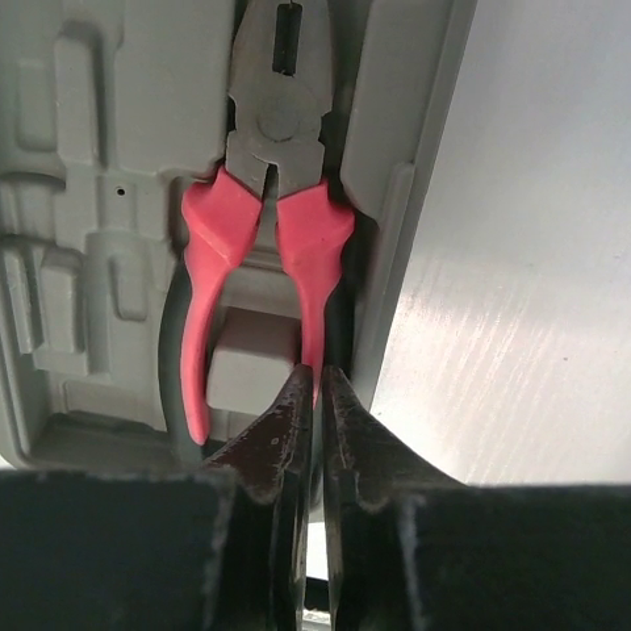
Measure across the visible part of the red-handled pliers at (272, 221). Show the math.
Physical size: about 4.2 cm
Edge pixels: (185, 221), (352, 222)
Apparent size = sqrt((352 - 185)^2 + (222 - 221)^2) = 167 px
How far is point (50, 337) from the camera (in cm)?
15.7
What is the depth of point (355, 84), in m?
0.12
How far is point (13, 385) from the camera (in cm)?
16.1
